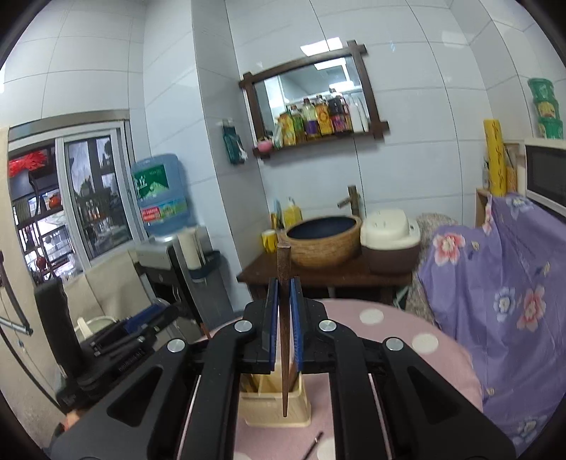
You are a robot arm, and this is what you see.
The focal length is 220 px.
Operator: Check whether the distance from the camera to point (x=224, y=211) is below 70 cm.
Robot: No
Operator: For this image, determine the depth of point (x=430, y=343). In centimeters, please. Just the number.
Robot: 38.6
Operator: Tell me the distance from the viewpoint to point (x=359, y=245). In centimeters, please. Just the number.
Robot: 92.3
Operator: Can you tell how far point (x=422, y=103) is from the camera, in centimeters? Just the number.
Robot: 81.7
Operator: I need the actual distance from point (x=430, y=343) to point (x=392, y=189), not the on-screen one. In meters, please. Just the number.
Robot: 0.851
